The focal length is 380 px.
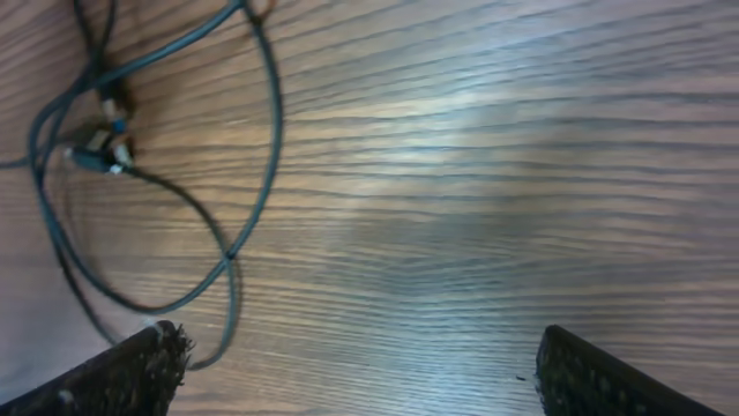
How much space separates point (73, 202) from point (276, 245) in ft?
0.509

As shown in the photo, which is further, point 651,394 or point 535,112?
point 535,112

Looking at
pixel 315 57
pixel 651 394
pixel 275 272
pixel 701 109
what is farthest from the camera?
pixel 275 272

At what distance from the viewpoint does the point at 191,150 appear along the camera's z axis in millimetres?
208

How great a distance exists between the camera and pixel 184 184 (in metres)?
0.214

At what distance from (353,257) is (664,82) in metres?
0.145

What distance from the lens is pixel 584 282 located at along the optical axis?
156mm

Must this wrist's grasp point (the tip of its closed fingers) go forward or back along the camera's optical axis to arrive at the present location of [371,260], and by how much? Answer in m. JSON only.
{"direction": "forward", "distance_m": 0.091}

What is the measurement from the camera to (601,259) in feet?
0.501

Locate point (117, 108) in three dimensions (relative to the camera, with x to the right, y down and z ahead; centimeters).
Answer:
(-14.5, -5.7, 21.6)

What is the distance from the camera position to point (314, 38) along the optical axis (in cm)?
17.4

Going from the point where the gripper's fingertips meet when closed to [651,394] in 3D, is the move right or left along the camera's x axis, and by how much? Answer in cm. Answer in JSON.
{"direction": "right", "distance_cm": 4.8}

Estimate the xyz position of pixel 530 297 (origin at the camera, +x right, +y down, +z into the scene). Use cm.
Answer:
(7.2, 4.0, 16.5)

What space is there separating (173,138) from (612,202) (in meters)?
0.219

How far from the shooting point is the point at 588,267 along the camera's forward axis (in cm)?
15.5

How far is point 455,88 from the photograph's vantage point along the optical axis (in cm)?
15.9

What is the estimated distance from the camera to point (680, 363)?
0.150 metres

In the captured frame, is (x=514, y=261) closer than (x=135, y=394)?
No

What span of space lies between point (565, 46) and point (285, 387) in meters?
0.221

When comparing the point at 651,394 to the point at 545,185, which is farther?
the point at 545,185

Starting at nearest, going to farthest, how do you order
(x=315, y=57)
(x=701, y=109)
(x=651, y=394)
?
(x=651, y=394) → (x=701, y=109) → (x=315, y=57)

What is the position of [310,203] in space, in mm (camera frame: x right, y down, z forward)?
(-29, -1, 191)

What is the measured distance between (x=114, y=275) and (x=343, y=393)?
0.170 meters

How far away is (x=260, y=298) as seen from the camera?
212 mm

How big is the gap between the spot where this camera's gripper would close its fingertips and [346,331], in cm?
10.8

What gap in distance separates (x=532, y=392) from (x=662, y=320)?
6.2 centimetres

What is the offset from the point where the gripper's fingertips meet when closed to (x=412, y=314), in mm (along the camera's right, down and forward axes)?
(23, 18, 89)
